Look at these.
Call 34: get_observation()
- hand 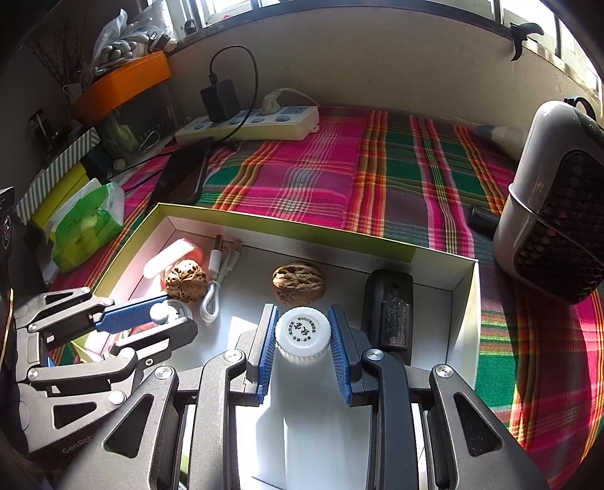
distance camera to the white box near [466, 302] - 100 mm
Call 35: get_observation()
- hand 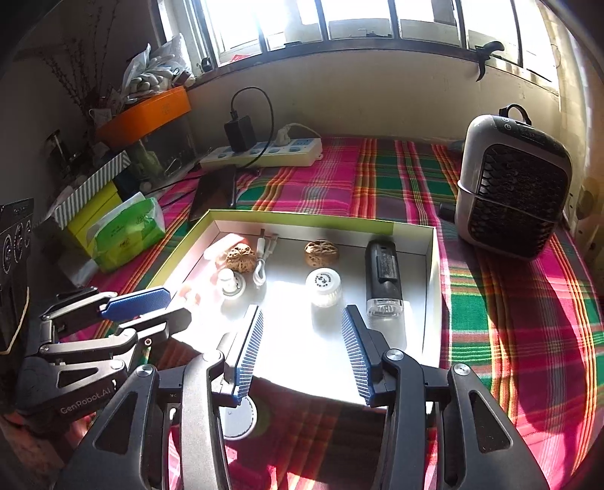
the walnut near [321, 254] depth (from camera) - 195 mm
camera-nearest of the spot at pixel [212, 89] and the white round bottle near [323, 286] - The white round bottle near [323, 286]
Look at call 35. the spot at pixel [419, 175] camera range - 302 mm
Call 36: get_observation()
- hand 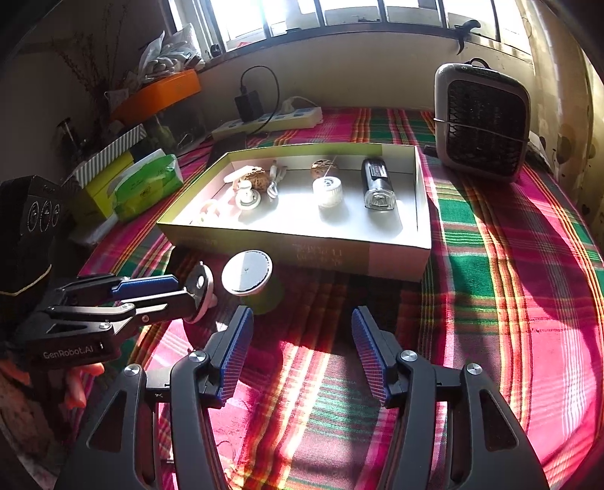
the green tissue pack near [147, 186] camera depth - 305 mm
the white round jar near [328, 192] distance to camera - 206 mm
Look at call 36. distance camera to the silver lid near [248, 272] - 142 mm
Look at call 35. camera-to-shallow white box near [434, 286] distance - 153 mm
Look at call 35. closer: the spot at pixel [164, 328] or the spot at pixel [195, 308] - The spot at pixel [164, 328]
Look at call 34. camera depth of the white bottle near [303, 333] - 107 mm
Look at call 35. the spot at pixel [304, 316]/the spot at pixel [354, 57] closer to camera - The spot at pixel [304, 316]
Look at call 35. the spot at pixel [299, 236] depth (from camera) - 238 mm
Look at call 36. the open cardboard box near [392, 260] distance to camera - 137 mm
